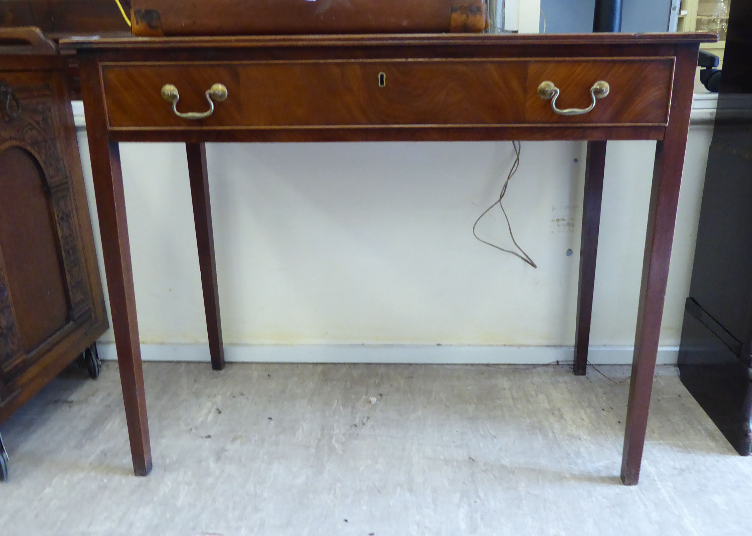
The physical width of the mahogany side table at [390, 110] comes out to 0.898 m.
The estimated length of the table top at [371, 41] is 0.961 m.
The depth of the table top at [371, 41] is 1.132 m.
